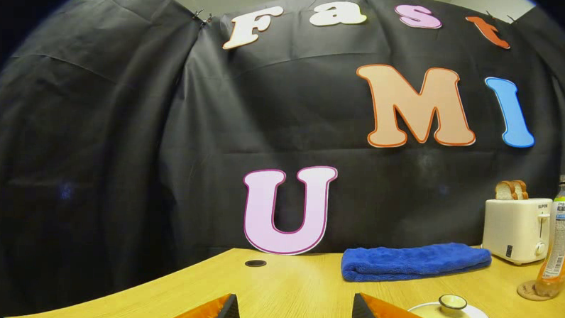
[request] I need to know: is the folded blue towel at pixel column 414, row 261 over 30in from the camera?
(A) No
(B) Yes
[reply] (A)
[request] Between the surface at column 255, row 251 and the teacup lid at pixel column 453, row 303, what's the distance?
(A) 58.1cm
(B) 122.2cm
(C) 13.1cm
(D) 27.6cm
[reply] (A)
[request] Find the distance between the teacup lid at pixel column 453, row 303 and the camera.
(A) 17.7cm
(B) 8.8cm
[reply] (A)
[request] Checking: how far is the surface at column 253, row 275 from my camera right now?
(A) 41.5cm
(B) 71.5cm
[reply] (A)
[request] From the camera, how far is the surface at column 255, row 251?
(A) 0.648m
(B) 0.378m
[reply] (A)
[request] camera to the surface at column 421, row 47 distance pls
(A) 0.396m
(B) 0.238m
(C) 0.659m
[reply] (C)
